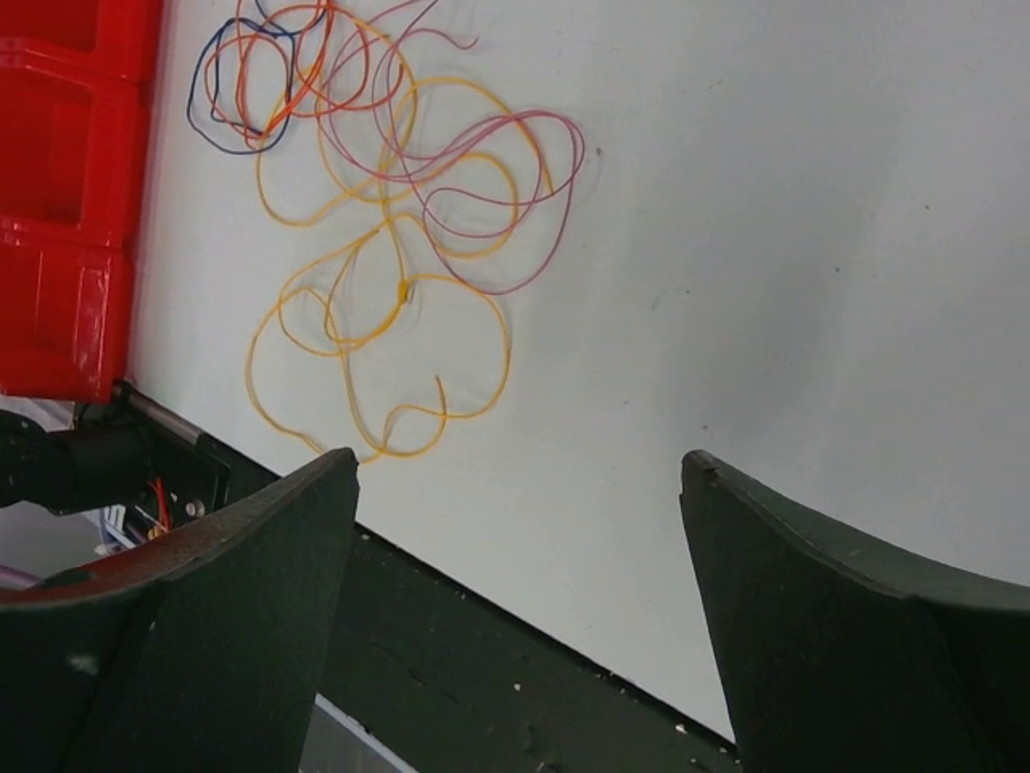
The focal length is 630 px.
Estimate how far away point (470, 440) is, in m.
0.355
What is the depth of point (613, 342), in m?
0.311
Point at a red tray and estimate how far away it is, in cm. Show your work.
Location: (66, 306)
Edge pixels: (58, 399), (67, 243)
Size in pixels = sqrt((67 - 58)**2 + (399 - 243)**2) = 156 px
Actual size ~ 11.8 cm
Depth = focal length * actual size / size in pixels = 630 * 11.8 / 156 = 47.7 cm
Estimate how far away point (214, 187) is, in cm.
45.2
